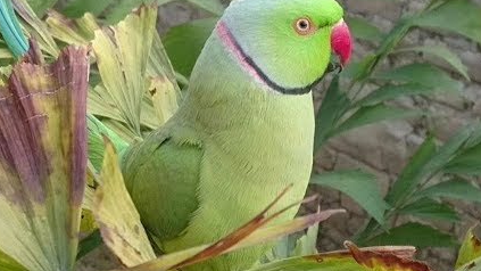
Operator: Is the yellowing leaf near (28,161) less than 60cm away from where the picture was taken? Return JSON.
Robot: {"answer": true}
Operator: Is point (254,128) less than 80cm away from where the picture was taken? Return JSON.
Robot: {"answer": true}
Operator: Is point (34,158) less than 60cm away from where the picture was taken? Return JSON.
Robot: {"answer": true}
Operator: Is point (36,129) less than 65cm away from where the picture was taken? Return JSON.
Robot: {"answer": true}
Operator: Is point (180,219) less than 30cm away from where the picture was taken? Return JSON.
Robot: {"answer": false}
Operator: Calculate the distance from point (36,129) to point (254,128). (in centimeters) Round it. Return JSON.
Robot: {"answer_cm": 14}
